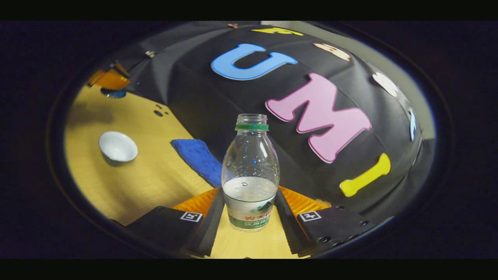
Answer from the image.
Prompt: Ignore everything else; how wide is the bottle? Tell me briefly.
Response: Width-wise, the bottle comes in at 57 mm.

Prompt: So how far away from us is the bottle in this picture? Tell me briefly.
Response: In camera coordinates, the bottle has a depth of 114 mm.

